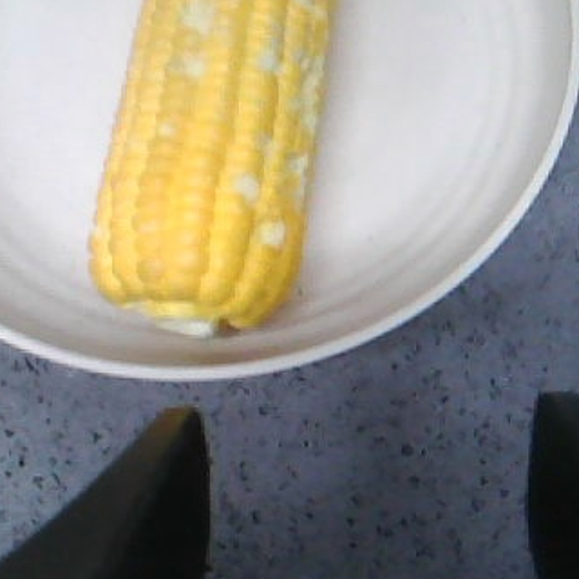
Aligning the TCP with the white plate at pixel (442,56) requires a shift to the right.
The remaining forward travel before the fingers are even with the white plate at pixel (442,56) is 15.0 cm.
Aligning the fingers with the white plate at pixel (442,56), as seen in the wrist camera, takes a vertical move of 2.6 cm up.
